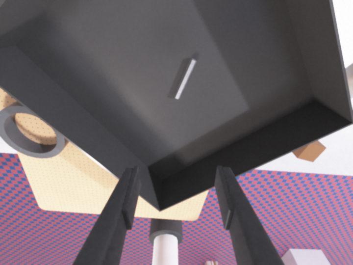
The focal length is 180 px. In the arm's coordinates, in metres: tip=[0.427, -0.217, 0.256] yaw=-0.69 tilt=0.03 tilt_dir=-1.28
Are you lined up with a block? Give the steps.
Block: pixel (310, 151)
Where the gripper would land: (174, 75)
Offset right in the picture ≈ 0.230 m
Offset up in the picture ≈ -0.121 m
Picture right, in the arm's axes = (cos(yaw), sin(yaw)) = (cos(-0.69), sin(-0.69)) = (0.771, -0.637)
Picture up, in the arm's axes = (-sin(yaw), cos(yaw)) = (0.637, 0.771)
Move = offset right * picture right + offset up * picture up = 0.230 * (0.771, -0.637) + (-0.121) * (0.637, 0.771) = (0.100, -0.240) m
New position = tip + move = (0.427, -0.217) + (0.100, -0.240) = (0.527, -0.457) m
Distance to move = sqrt(0.100^2 + (-0.240)^2) = 0.260 m
Lined up (within 0.02 m)? 0.260 >= 0.02, so no
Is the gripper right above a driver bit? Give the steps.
Driver bit: pixel (185, 78)
Where the gripper would land: (174, 75)
Offset right in the picture ≈ 0.015 m
Offset up in the picture ≈ -0.001 m
Picture right, in the arm's axes = (cos(yaw), sin(yaw)) = (cos(-0.69), sin(-0.69)) = (0.771, -0.637)
Picture up, in the arm's axes = (-sin(yaw), cos(yaw)) = (0.637, 0.771)
Move = offset right * picture right + offset up * picture up = 0.015 * (0.771, -0.637) + (-0.001) * (0.637, 0.771) = (0.011, -0.010) m
New position = tip + move = (0.427, -0.217) + (0.011, -0.010) = (0.438, -0.227) m
Distance to move = sqrt(0.011^2 + (-0.010)^2) = 0.015 m
Lined up (within 0.02 m)? 0.015 < 0.02, so yes
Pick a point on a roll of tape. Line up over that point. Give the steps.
Roll of tape: pixel (22, 141)
Where the gripper would land: (174, 75)
Offset right in the picture ≈ -0.258 m
Offset up in the picture ≈ -0.105 m
Picture right, in the arm's axes = (cos(yaw), sin(yaw)) = (cos(-0.69), sin(-0.69)) = (0.771, -0.637)
Picture up, in the arm's axes = (-sin(yaw), cos(yaw)) = (0.637, 0.771)
Move = offset right * picture right + offset up * picture up = -0.258 * (0.771, -0.637) + (-0.105) * (0.637, 0.771) = (-0.266, 0.083) m
New position = tip + move = (0.427, -0.217) + (-0.266, 0.083) = (0.161, -0.134) m
Distance to move = sqrt((-0.266)^2 + 0.083^2) = 0.279 m
Lined up to begin with (within 0.02 m)? 0.279 >= 0.02, so no
